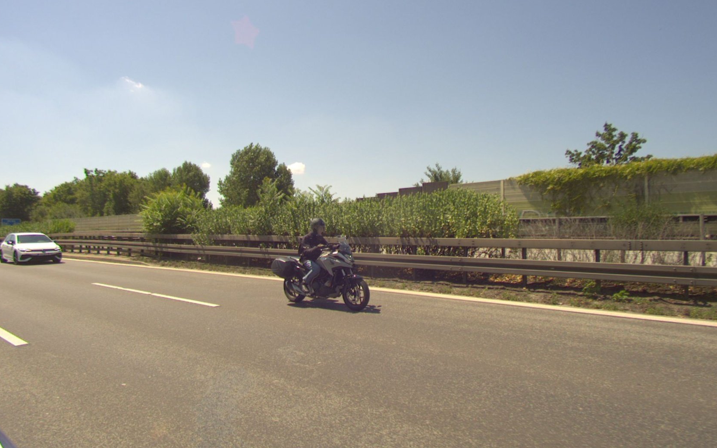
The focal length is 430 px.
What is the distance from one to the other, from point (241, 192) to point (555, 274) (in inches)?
2192

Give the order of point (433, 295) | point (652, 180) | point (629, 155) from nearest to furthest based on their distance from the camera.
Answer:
point (433, 295) → point (652, 180) → point (629, 155)

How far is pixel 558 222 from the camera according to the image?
10.5 meters

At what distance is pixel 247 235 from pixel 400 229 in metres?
6.16

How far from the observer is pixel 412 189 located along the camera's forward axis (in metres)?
36.6

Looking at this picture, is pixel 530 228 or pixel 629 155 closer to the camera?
pixel 530 228

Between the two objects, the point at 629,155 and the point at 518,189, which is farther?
the point at 629,155

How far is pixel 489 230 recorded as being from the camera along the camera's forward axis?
10412mm

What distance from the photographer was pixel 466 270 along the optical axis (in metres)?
9.64

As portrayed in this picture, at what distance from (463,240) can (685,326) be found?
436cm

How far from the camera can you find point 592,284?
8719 mm

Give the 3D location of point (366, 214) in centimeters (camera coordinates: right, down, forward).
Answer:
(19, -26, 1180)

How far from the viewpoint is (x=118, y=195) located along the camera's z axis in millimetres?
75224

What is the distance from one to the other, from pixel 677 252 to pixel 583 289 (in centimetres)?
167

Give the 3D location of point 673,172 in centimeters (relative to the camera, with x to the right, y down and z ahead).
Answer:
(1697, -273, 2428)

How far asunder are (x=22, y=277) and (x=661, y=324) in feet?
62.0

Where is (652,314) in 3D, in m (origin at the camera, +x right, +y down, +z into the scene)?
(4.79, 1.44, 7.31)

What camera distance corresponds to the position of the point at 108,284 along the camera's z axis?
487 inches

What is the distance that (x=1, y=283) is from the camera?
13.0 m

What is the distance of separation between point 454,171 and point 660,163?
13053 millimetres

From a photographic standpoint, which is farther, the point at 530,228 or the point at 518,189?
the point at 518,189

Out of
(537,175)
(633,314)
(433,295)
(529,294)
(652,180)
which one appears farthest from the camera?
(537,175)

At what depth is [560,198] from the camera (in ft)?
91.1
